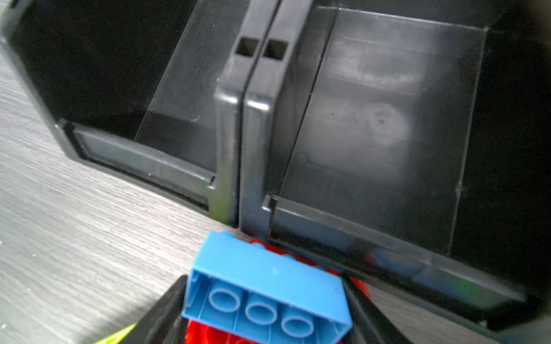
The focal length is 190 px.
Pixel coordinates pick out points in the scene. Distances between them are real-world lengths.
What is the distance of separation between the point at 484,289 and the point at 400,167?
65 mm

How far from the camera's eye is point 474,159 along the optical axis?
0.12 m

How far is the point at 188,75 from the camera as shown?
154mm

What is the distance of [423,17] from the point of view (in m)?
0.14

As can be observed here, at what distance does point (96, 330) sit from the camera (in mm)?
119

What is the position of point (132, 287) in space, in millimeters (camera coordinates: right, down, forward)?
(-95, 72, 123)

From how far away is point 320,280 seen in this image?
74mm

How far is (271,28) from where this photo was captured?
0.194 feet

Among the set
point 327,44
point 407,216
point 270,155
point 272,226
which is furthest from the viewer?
point 327,44

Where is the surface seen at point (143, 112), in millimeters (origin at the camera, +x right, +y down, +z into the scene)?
(-104, -44, 146)

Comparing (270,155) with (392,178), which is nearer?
(270,155)

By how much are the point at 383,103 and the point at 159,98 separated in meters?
0.17

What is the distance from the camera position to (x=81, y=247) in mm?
132

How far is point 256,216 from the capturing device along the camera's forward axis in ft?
0.27

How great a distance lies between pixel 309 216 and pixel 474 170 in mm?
102

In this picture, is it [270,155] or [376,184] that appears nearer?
[270,155]

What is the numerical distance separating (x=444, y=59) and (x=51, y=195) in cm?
30.4

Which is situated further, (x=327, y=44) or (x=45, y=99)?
(x=327, y=44)

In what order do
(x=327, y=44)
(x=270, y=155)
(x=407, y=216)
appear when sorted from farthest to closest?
(x=327, y=44) > (x=407, y=216) > (x=270, y=155)

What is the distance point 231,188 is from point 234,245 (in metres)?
0.02

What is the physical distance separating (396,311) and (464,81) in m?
0.14

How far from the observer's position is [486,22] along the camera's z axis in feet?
0.43

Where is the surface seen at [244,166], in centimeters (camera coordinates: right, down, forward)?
(-1.1, -0.2, 6.8)
